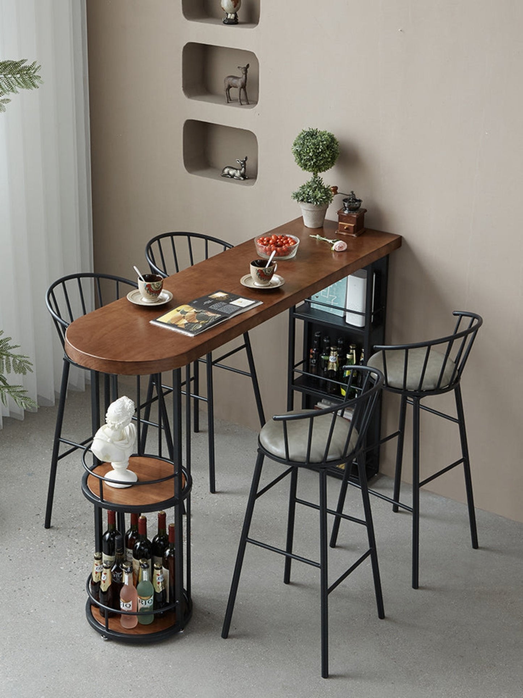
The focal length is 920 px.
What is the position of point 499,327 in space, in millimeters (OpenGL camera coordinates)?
(942, 86, -3650)

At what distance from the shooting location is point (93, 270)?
4.83 metres

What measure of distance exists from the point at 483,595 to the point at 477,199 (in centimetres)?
150

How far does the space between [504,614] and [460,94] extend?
1922 mm

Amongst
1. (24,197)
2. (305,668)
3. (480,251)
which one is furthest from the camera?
(24,197)

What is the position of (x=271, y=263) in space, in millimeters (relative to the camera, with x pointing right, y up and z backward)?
(37, 307, -3328)

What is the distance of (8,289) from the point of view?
172 inches

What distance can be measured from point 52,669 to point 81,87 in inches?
105

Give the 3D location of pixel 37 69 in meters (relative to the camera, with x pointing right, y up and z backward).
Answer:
(-0.68, 0.85, -2.80)

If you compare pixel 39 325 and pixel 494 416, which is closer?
pixel 494 416

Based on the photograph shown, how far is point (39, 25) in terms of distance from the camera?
4.12 metres

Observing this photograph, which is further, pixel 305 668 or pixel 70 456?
pixel 70 456

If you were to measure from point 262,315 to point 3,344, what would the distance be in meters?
0.86

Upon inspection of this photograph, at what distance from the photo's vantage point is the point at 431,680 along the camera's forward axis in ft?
9.89

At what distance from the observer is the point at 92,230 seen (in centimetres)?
470

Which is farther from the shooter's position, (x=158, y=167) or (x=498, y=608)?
(x=158, y=167)

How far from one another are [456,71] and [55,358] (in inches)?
96.0

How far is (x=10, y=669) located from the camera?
301cm

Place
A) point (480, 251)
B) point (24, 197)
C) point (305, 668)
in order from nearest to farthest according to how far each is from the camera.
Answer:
point (305, 668), point (480, 251), point (24, 197)

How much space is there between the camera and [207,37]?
4.05 metres

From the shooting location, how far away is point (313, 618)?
3275mm

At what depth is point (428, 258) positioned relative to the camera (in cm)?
374

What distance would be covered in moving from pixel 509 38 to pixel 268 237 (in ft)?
3.72
